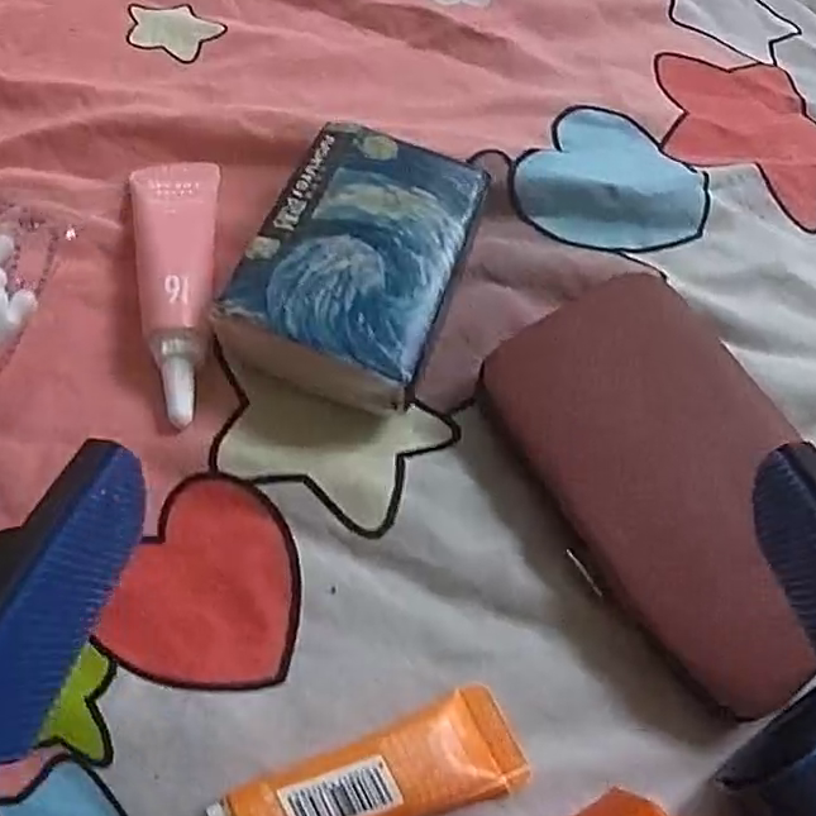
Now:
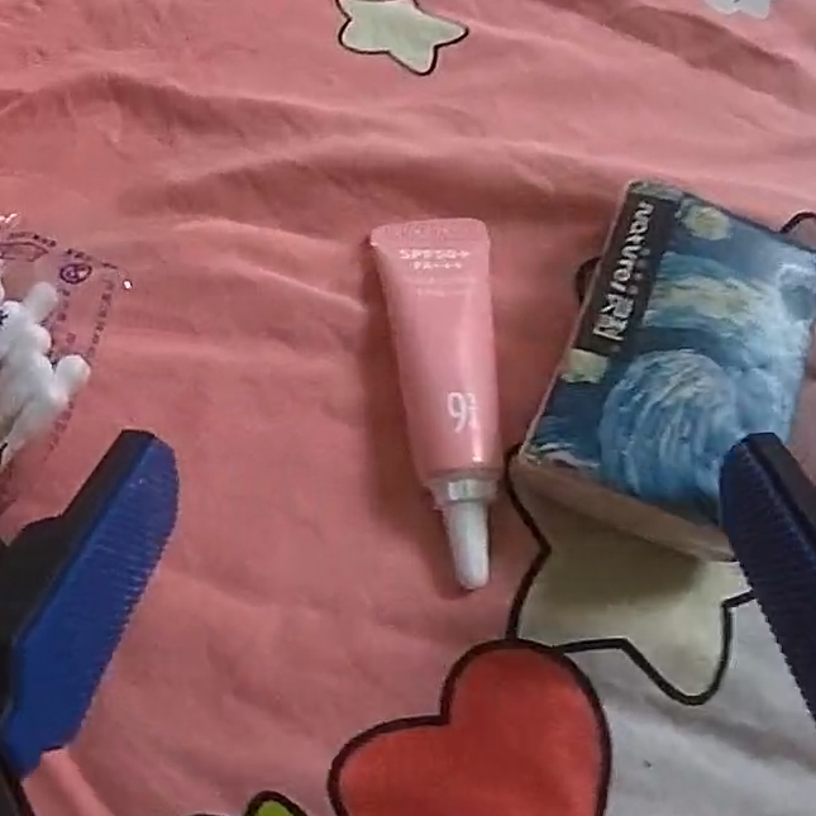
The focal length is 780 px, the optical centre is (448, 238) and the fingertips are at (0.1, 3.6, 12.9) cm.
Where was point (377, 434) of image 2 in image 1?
[123, 317]
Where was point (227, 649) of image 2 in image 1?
[0, 480]
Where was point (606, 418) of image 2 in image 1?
[273, 282]
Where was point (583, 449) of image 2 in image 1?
[254, 304]
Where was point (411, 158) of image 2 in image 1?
[163, 118]
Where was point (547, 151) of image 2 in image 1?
[272, 110]
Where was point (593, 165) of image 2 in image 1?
[308, 118]
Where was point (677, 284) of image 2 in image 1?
[344, 189]
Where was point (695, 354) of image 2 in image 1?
[351, 239]
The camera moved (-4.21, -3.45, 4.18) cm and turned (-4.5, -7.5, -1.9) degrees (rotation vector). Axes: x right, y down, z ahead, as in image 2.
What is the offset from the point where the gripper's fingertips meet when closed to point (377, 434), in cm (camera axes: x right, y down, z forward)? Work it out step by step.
In image 1: (123, 317)
Lens distortion: large, but it has little effect on this depth
With the camera's turn undone = (123, 317) rotated by (4.5, 7.5, 1.9) degrees = (237, 245)
Disparity in y = 245 - 434 = -189 px
Pixels from centre = 245 - 238 = 7 px
Depth = (focal length · move down - pixels from centre · move ahead) / disparity = (780 · (-3.45) - 7 · 4.18) / (-189) = (-2691 - 29.26) / (-189) = -2720.26 / (-189) = 14.4 cm
Right of the camera = (x - centre x) · depth / focal length = (377 - 448) · 14.4 / 780 = -1.3 cm
Down from the camera = (y - centre y) · depth / focal length = (434 - 238) · 14.4 / 780 = 3.6 cm
From the fingertips = (right, down, depth) - fingertips = (-1.3, 3.6, 14.4) - (0.1, 3.6, 12.9) = (-1.4, 0.0, 1.5) cm
Would the fingertips close on that exact spot? maybe
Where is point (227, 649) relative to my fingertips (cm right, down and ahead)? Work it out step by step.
In image 1: (0, 480)
Lens distortion: large, but it has little effect on this depth
With the camera's turn undone = (0, 480) rotated by (4.5, 7.5, 1.9) degrees = (128, 389)
Disparity in y = 389 - 649 = -260 px
Pixels from centre = 389 - 238 = 151 px
Depth = (focal length · move down - pixels from centre · move ahead) / disparity = (780 · (-3.45) - 151 · 4.18) / (-260) = (-2691 - 631.18) / (-260) = -3322.18 / (-260) = 12.8 cm
Right of the camera ≈ -4.2 cm
Down from the camera ≈ 7.8 cm
From the fingertips = (right, down, depth) - fingertips = (-4.2, 7.8, 12.8) - (0.1, 3.6, 12.9) = (-4.3, 4.2, -0.1) cm
Would the fingertips close on that exact spot? no
